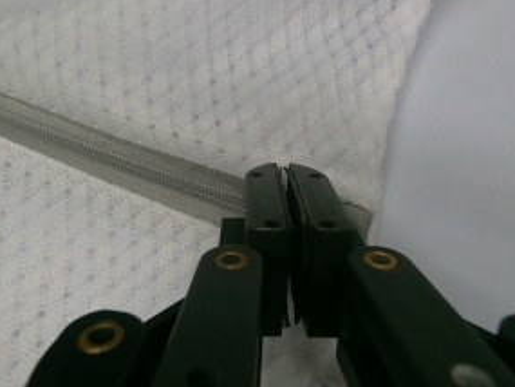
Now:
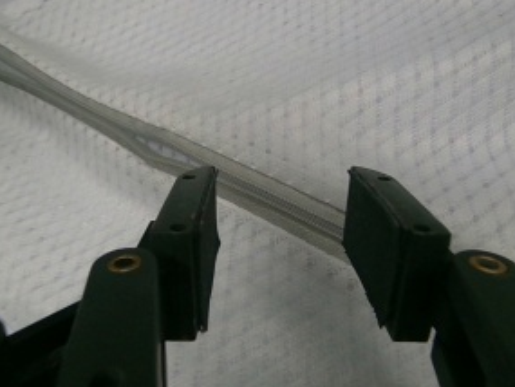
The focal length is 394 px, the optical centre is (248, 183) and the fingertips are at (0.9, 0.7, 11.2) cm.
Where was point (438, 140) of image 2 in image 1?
[235, 52]
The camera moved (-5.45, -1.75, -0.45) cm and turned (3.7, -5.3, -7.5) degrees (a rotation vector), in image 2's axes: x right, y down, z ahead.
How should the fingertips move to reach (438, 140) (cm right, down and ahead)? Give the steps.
Match in image 1: (235, 52)
Lens distortion: small
Without the rotation = (235, 52) rotated by (-3.7, 5.3, 7.5) degrees = (287, 81)
Shift in x = 287 - 438 = -151 px
Pixels from centre = 287 - 248 = 39 px
Depth = (focal length × move right - pixels from centre × move ahead) / shift = (394 × (-5.45) - 39 × (-0.45)) / (-151) = (-2147.3 - (-17.55)) / (-151) = -2129.75 / (-151) = 14.1 cm
Right of the camera = (x - centre x) × depth / focal length = (438 - 248) × 14.1 / 394 = 6.8 cm
Down from the camera = (y - centre y) × depth / focal length = (140 - 183) × 14.1 / 394 = -1.5 cm
Offset = (right, down, depth) - fingertips = (6.8, -1.5, 14.1) - (0.9, 0.7, 11.2) = (5.9, -2.2, 2.9) cm
Would closing now pinch that exact spot? no
